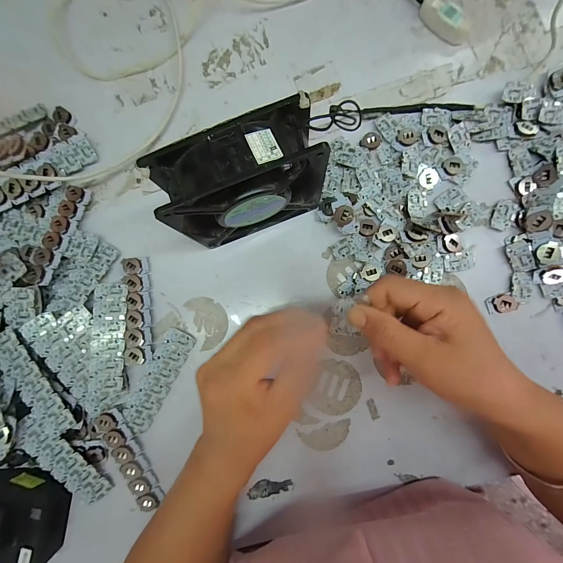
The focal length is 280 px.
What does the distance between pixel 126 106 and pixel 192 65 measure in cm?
8.5

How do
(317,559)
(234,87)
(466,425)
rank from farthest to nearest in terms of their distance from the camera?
(234,87), (466,425), (317,559)

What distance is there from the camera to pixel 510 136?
0.272m

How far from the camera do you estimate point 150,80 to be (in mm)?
306

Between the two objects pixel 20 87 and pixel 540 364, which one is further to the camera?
pixel 20 87

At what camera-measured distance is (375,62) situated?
11.46 inches

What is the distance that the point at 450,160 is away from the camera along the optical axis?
10.63 inches

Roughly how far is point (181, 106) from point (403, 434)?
1.350 feet

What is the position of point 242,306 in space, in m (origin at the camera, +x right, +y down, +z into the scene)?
(-0.040, 0.026, 0.286)

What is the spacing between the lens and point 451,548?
0.612 feet

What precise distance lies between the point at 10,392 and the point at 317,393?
0.286 meters

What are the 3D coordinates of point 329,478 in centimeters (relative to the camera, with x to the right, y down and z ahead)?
(4.7, 19.3, 27.2)

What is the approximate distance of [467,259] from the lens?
0.270 m

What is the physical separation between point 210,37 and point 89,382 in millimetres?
382

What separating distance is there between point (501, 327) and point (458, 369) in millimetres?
133

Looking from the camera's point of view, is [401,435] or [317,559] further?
[401,435]

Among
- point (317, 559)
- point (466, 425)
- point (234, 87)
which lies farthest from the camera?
point (234, 87)

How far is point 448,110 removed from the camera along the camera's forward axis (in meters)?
0.278

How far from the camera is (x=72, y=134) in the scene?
297 millimetres

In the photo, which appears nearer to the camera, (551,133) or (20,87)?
(551,133)

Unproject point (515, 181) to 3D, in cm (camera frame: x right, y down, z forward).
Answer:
(23.0, -9.8, 27.2)

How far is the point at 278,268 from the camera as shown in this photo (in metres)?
0.285

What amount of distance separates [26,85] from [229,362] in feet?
1.280
